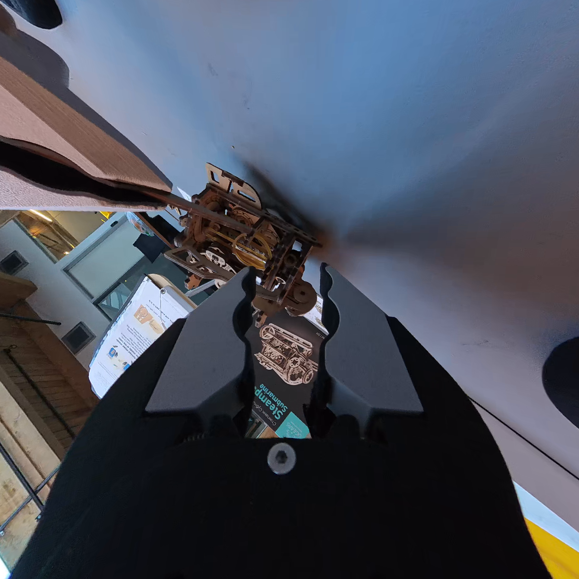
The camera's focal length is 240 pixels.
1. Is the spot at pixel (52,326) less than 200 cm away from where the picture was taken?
no
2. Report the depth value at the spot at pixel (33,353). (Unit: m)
approx. 3.696 m
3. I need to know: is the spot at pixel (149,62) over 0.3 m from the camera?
no
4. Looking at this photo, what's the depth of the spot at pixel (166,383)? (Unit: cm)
approx. 7.0 cm
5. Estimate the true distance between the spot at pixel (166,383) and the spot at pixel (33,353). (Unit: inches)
approx. 211.7 in
